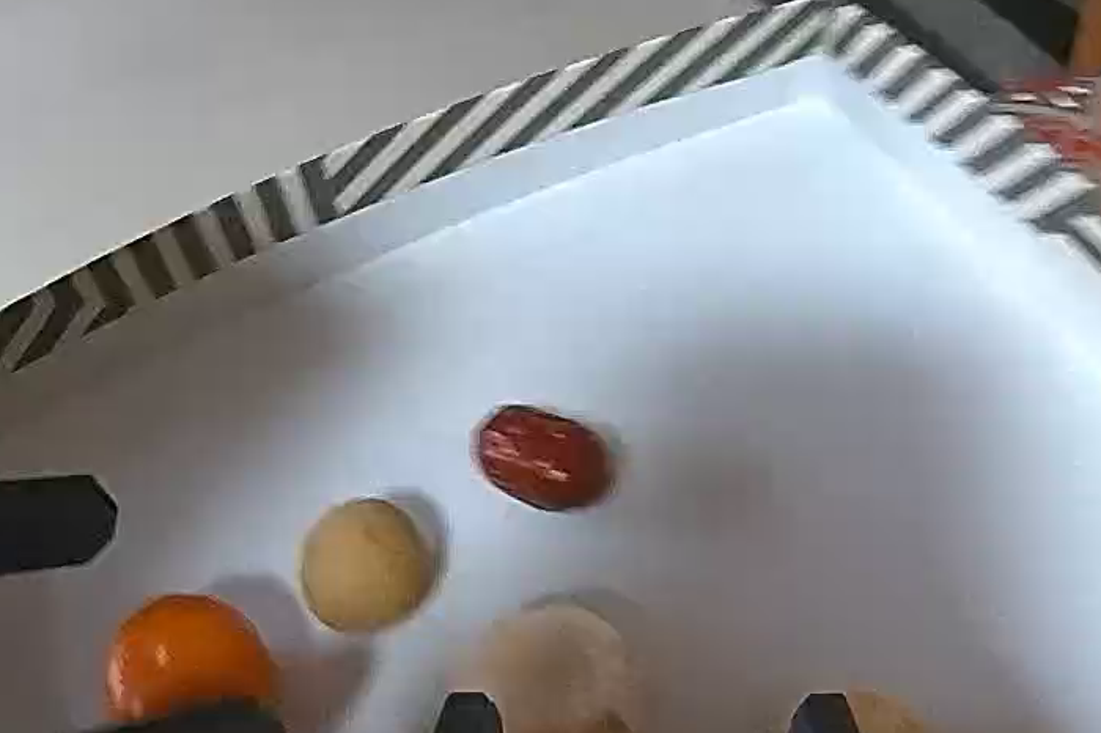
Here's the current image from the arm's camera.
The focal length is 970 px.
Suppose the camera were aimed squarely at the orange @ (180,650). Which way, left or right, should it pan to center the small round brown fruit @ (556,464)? Right.
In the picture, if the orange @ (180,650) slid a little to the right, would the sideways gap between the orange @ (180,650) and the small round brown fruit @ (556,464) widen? No.
